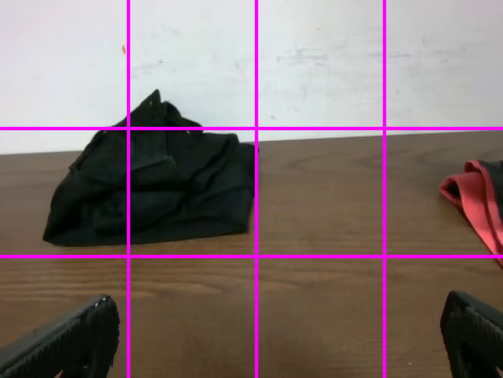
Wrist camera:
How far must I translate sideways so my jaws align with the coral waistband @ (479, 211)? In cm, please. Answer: Right: 23.9 cm.
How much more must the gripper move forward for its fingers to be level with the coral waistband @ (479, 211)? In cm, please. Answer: Approx. 27.1 cm.
